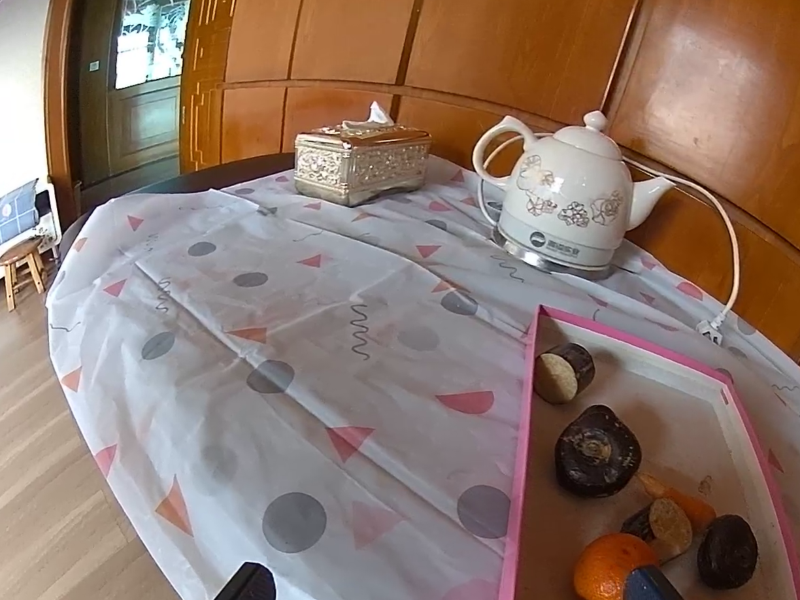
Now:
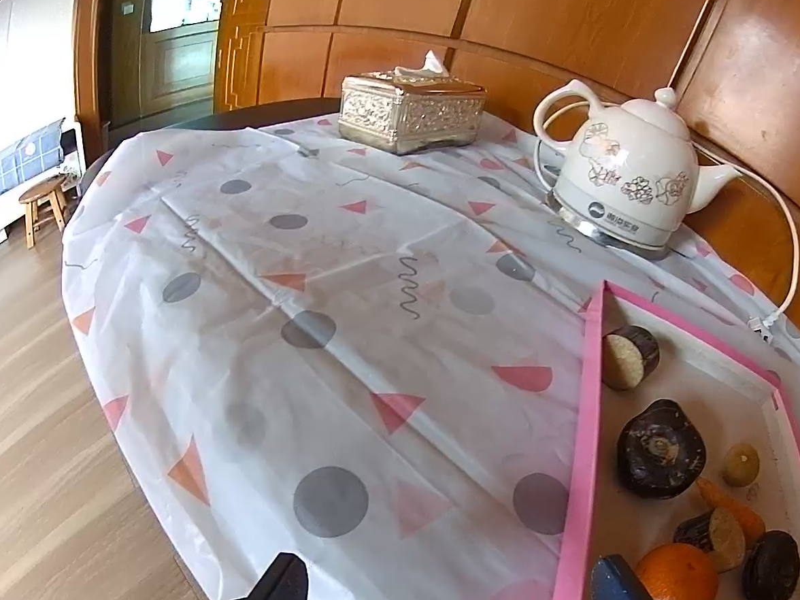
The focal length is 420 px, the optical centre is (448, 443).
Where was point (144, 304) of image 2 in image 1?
[126, 362]
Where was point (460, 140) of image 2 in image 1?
[409, 186]
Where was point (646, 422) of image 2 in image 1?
[579, 428]
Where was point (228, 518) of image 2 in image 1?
[209, 544]
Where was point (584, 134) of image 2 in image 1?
[520, 167]
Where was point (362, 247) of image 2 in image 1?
[317, 298]
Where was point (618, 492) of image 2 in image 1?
[558, 495]
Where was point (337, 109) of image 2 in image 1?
[292, 165]
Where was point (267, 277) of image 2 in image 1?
[233, 332]
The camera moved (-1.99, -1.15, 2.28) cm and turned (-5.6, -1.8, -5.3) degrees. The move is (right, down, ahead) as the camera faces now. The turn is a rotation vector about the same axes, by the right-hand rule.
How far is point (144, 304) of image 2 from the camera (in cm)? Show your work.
Same point in image 1: (126, 362)
Lens distortion: too large to triangulate
Depth by eye ≈ 20.6 cm
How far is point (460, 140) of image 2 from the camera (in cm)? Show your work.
Same point in image 1: (409, 186)
Lens distortion: too large to triangulate
Depth by eye ≈ 47.0 cm
